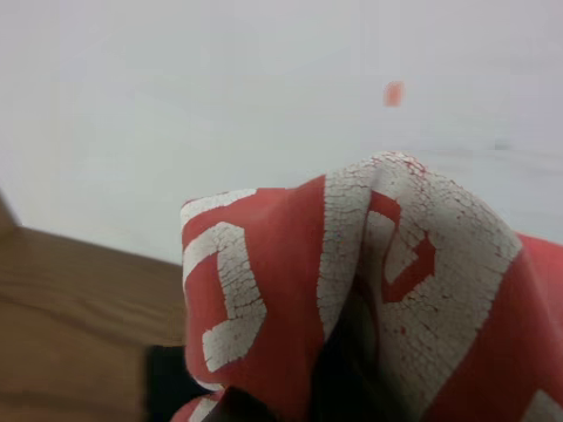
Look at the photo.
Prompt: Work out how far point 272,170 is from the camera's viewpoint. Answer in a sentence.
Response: The depth at point 272,170 is 23.2 centimetres.

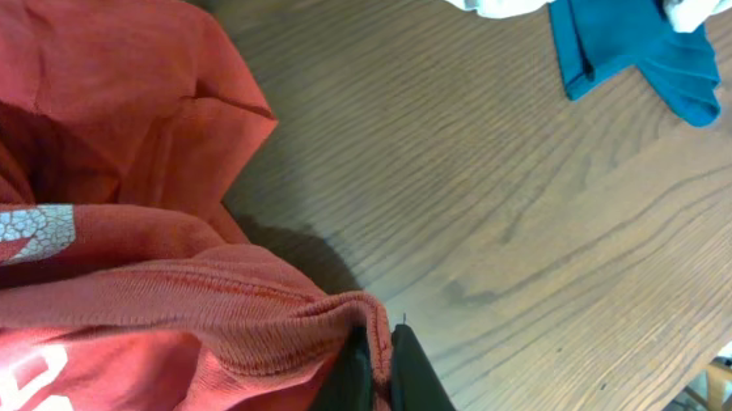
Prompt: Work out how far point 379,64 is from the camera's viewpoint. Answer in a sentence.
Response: The depth at point 379,64 is 22.8 centimetres.

